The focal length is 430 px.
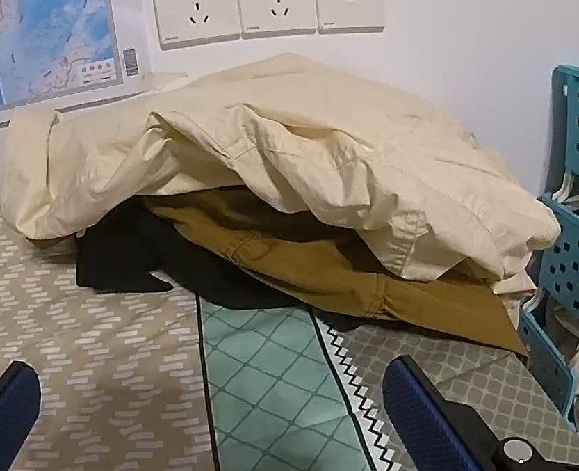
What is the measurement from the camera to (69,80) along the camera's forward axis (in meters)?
0.406

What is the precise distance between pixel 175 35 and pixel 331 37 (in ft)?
0.580

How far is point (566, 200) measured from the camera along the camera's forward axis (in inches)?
21.20

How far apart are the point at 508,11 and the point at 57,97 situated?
59.8 cm

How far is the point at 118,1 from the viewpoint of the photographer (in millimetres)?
390

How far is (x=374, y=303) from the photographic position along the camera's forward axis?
24.7cm

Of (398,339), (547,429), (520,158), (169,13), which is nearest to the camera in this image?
(547,429)

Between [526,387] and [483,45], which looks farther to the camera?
[483,45]

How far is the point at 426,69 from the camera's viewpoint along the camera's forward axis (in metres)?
0.505

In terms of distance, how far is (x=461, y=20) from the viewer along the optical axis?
0.491m

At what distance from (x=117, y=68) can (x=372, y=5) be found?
30.4 cm

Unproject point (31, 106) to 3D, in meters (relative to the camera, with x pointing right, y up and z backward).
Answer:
(-0.275, 0.146, -0.400)

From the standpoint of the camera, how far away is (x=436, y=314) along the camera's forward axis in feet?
0.802

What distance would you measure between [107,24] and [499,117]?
51.4cm

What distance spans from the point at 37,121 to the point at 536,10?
672mm

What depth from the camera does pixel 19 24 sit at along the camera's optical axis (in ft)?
1.169

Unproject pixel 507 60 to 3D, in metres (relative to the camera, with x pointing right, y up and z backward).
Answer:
(0.316, 0.240, -0.523)

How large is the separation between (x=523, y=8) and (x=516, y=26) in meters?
0.037

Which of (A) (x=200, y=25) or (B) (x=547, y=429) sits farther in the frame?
(A) (x=200, y=25)

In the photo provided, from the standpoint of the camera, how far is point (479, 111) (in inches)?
21.25

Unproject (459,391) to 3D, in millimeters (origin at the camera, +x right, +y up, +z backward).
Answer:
(94, -81, -211)

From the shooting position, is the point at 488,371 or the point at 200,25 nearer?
the point at 488,371

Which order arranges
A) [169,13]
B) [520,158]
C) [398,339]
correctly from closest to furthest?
[398,339], [169,13], [520,158]
